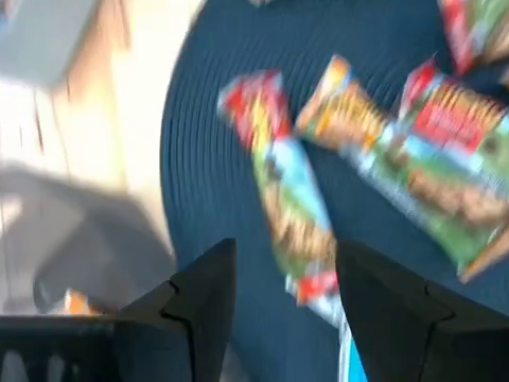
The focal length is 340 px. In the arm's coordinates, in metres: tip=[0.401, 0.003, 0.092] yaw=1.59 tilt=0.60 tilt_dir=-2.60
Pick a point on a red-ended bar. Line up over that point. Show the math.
Red-ended bar: pixel (281, 202)
Where the gripper would land: (321, 253)
Offset right in the picture ≈ -0.019 m
Offset up in the picture ≈ 0.026 m
Picture right, in the arm's axes = (cos(yaw), sin(yaw)) = (cos(1.59), sin(1.59)) = (-0.019, 1.000)
Picture up, in the arm's axes = (-sin(yaw), cos(yaw)) = (-1.000, -0.019)
Move = offset right × picture right + offset up × picture up = -0.019 × (-0.019, 1.000) + 0.026 × (-1.000, -0.019) = (-0.026, -0.019) m
Goal = tip + move = (0.401, 0.003) + (-0.026, -0.019) = (0.375, -0.016) m
Length of the move = √((-0.026)² + (-0.019)²) = 0.032 m
Lined up to begin with (within 0.02 m)? 0.032 ≥ 0.02, so no
